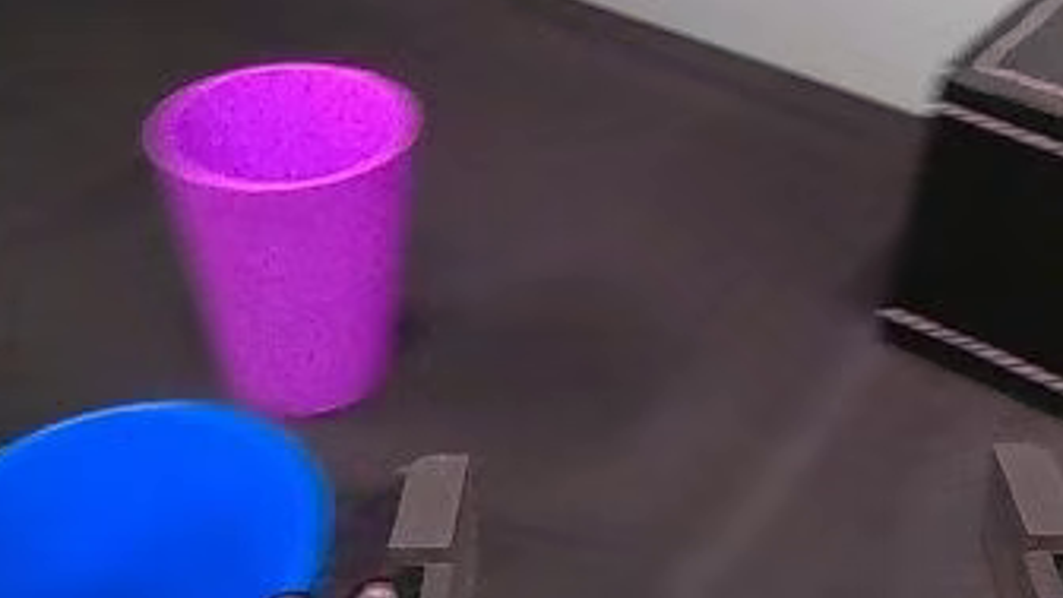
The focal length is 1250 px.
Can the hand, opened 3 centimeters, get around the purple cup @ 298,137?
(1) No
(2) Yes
1
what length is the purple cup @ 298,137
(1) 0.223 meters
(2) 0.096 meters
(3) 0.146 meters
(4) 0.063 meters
2
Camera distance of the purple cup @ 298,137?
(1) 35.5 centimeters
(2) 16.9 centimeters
1
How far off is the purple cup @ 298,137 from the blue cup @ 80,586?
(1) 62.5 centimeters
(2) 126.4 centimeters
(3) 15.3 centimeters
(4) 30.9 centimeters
3
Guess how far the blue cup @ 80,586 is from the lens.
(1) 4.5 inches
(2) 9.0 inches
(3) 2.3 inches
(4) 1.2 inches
2
